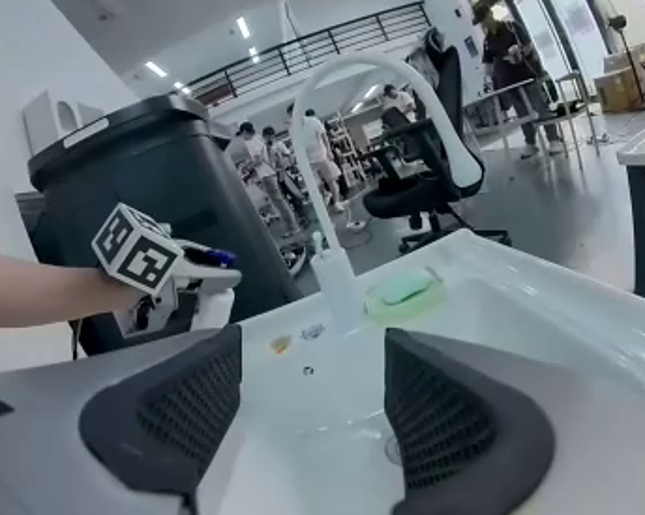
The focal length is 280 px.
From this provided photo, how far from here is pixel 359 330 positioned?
0.43 m

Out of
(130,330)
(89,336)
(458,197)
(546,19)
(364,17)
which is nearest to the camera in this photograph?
(130,330)

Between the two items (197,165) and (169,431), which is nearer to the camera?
(169,431)

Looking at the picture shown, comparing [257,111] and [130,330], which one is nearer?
[130,330]

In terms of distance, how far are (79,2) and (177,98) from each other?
569.7cm

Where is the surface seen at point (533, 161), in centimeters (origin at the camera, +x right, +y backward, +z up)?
(207.2, -229.7, 82.8)

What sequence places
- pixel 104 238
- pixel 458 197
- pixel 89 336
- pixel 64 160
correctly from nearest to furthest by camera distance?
1. pixel 104 238
2. pixel 64 160
3. pixel 89 336
4. pixel 458 197

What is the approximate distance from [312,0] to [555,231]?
5976mm

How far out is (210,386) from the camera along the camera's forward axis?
101 mm

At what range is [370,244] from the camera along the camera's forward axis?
2.23 meters

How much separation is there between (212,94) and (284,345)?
5.78 meters

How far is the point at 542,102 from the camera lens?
1.82 meters

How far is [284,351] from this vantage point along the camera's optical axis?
0.45 m

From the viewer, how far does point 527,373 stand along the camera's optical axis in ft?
0.23

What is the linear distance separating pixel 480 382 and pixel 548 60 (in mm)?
5692

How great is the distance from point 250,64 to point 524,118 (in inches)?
193.16

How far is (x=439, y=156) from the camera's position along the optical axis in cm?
104.5

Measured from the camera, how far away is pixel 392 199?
1286mm

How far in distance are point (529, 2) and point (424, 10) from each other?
2423 millimetres

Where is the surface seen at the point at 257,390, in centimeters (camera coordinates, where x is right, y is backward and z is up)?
(-9.7, -43.3, -21.0)

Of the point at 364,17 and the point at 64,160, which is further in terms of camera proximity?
the point at 364,17

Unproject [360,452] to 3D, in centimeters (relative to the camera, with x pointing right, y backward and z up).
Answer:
(5.8, -40.9, -29.9)

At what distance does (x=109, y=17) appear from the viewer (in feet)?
10.78
